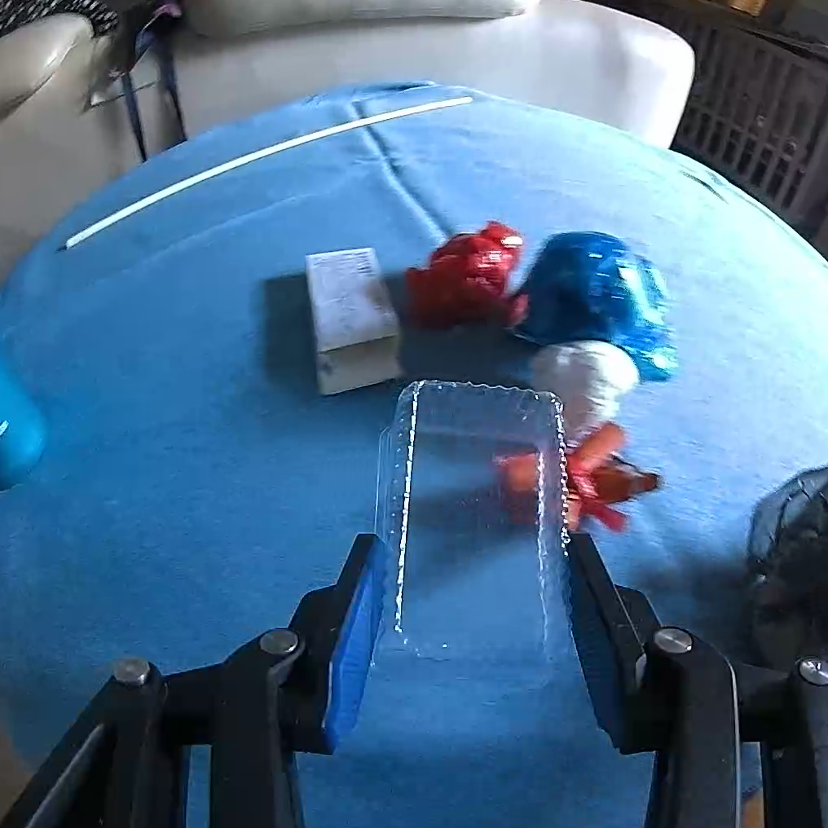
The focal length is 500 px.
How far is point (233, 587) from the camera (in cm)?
19.2
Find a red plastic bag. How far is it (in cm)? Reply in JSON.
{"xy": [470, 272], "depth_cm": 28.1}
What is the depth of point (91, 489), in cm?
20.9
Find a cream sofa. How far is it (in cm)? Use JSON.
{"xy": [389, 40], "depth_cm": 57.0}
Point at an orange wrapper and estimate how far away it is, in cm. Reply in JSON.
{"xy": [592, 480], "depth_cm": 21.9}
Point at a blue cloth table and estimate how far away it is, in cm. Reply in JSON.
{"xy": [185, 390], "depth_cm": 25.6}
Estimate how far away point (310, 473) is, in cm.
23.2
